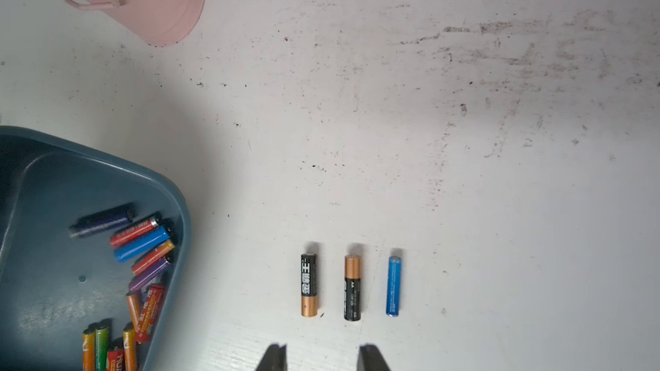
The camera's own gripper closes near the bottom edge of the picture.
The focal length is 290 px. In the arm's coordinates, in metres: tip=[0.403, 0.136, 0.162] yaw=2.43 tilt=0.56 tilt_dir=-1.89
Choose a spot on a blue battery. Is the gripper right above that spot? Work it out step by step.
Blue battery: at (393, 287)
Spot straight below the gripper: (358, 273)
Gap right in the picture ≈ 0.028 m
Gap up in the picture ≈ -0.011 m
Picture right, in the arm's axes = (cos(yaw), sin(yaw)) = (cos(2.43), sin(2.43)) = (-0.757, 0.653)
Picture up, in the arm's axes = (-sin(yaw), cos(yaw)) = (-0.653, -0.757)
Move = gap right · picture right + gap up · picture up = 0.028 · (-0.757, 0.653) + (-0.011) · (-0.653, -0.757) = (-0.014, 0.027) m
Goal = tip + move = (0.403, 0.136) + (-0.014, 0.027) = (0.389, 0.163) m
Distance to move = √((-0.014)² + 0.027²) = 0.030 m
Lined up (within 0.02 m)? 0.030 ≥ 0.02, so no
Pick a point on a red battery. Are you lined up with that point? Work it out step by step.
Red battery: at (148, 224)
Spot straight below the gripper: (358, 273)
Gap right in the picture ≈ -0.200 m
Gap up in the picture ≈ 0.033 m
Picture right, in the arm's axes = (cos(yaw), sin(yaw)) = (cos(2.43), sin(2.43)) = (-0.757, 0.653)
Picture up, in the arm's axes = (-sin(yaw), cos(yaw)) = (-0.653, -0.757)
Move = gap right · picture right + gap up · picture up = -0.200 · (-0.757, 0.653) + 0.033 · (-0.653, -0.757) = (0.130, -0.156) m
Goal = tip + move = (0.403, 0.136) + (0.130, -0.156) = (0.533, -0.020) m
Distance to move = √(0.130² + (-0.156)²) = 0.203 m
Lined up (within 0.02 m)? 0.203 ≥ 0.02, so no
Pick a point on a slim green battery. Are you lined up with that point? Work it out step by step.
Slim green battery: at (102, 332)
Spot straight below the gripper: (358, 273)
Gap right in the picture ≈ -0.250 m
Gap up in the picture ≈ -0.067 m
Picture right, in the arm's axes = (cos(yaw), sin(yaw)) = (cos(2.43), sin(2.43)) = (-0.757, 0.653)
Picture up, in the arm's axes = (-sin(yaw), cos(yaw)) = (-0.653, -0.757)
Move = gap right · picture right + gap up · picture up = -0.250 · (-0.757, 0.653) + (-0.067) · (-0.653, -0.757) = (0.233, -0.113) m
Goal = tip + move = (0.403, 0.136) + (0.233, -0.113) = (0.636, 0.023) m
Distance to move = √(0.233² + (-0.113)²) = 0.259 m
Lined up (within 0.02 m)? 0.259 ≥ 0.02, so no
